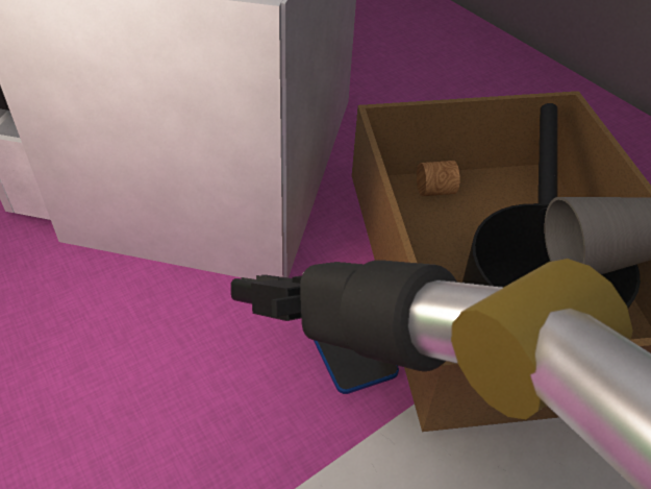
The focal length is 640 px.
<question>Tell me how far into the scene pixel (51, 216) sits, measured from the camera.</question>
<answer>77.7 centimetres from the camera.</answer>
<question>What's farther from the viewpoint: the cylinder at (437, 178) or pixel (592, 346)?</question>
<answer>I'd go with the cylinder at (437, 178).</answer>
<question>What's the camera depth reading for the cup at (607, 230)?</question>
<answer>63.2 centimetres from the camera.</answer>
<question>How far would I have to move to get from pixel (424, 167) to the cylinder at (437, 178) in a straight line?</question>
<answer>Approximately 2.4 centimetres.</answer>
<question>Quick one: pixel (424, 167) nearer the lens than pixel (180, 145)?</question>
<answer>No.</answer>
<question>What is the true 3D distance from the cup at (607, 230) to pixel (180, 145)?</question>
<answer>The distance is about 43.0 centimetres.</answer>
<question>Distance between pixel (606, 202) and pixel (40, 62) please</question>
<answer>I'd say 57.6 centimetres.</answer>
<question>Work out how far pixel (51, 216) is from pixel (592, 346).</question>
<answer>Somewhere around 67.6 centimetres.</answer>
